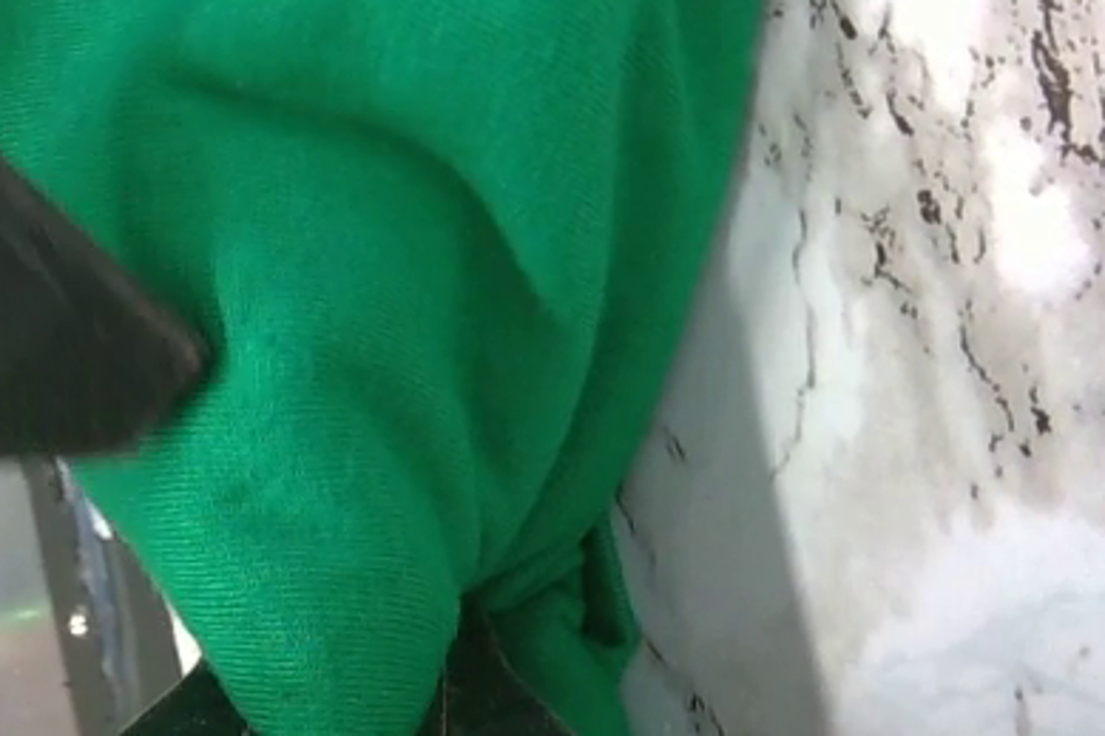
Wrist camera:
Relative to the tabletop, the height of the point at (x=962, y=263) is 0.0 centimetres.
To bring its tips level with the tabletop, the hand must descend 2.7 centimetres.
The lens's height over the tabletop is 9.9 centimetres.
